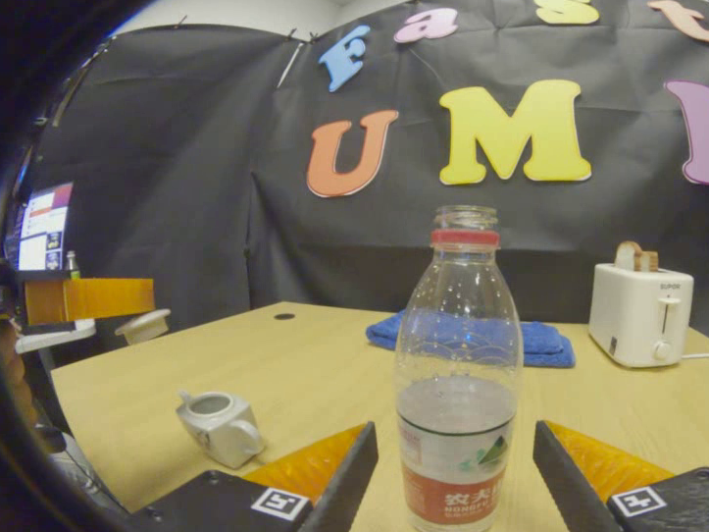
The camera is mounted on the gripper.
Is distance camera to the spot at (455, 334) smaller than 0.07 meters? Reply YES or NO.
NO

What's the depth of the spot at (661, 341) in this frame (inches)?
Around 11.1 inches

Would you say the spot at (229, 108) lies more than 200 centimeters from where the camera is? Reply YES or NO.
NO

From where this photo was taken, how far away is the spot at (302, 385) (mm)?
Around 389 millimeters

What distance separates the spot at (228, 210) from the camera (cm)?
Around 101.7 centimeters

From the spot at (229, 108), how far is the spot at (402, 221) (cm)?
Around 82.8 centimeters

